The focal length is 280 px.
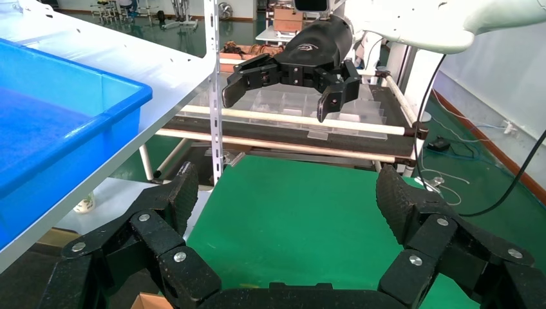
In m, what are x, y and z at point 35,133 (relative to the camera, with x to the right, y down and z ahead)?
(-0.294, -0.030, 0.343)

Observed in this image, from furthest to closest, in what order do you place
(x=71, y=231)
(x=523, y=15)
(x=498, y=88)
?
(x=498, y=88) → (x=71, y=231) → (x=523, y=15)

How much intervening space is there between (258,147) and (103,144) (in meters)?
0.83

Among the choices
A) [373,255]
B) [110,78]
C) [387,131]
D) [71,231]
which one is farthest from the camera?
[387,131]

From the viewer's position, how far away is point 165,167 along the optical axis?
5.265 ft

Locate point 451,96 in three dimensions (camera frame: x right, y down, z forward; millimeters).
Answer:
(2224, -766, 3483)

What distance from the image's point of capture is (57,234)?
0.68 metres

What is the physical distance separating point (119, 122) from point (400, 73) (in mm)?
2112

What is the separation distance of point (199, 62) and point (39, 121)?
1.235ft

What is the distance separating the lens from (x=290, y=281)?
52.0cm

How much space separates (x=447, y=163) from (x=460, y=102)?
3.950ft

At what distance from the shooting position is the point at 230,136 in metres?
1.14

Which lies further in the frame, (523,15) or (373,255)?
(373,255)

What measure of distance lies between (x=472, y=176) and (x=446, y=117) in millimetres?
1264

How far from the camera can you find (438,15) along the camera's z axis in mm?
510

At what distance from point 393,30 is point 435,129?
9.837ft

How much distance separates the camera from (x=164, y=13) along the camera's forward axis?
542.4cm

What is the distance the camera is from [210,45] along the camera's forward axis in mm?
649

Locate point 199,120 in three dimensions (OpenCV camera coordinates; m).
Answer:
(-0.313, -0.160, 1.182)

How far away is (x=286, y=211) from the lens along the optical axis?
2.241ft

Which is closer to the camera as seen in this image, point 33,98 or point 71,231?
point 33,98

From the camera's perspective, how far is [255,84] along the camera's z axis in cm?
34.7

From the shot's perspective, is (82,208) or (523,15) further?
(82,208)
